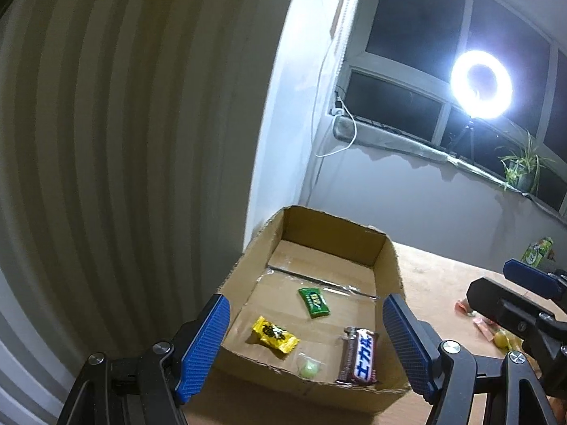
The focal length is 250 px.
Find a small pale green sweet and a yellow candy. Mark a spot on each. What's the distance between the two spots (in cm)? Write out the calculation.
Small pale green sweet: at (310, 367), depth ≈ 20.1 cm
Yellow candy: at (275, 335), depth ≈ 22.3 cm
Gap in the image plane ≈ 4.1 cm
Depth gap = 22.3 - 20.1 = 2.2 cm
Total distance = √(gap in the image plane² + depth gap²) = √(4.1² + 2.2²) = 4.7 cm
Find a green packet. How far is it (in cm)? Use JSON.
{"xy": [313, 302], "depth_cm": 28.4}
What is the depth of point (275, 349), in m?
0.220
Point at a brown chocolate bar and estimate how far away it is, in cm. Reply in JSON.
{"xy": [359, 356], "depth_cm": 20.6}
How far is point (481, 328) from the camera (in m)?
0.300
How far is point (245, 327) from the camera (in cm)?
23.4
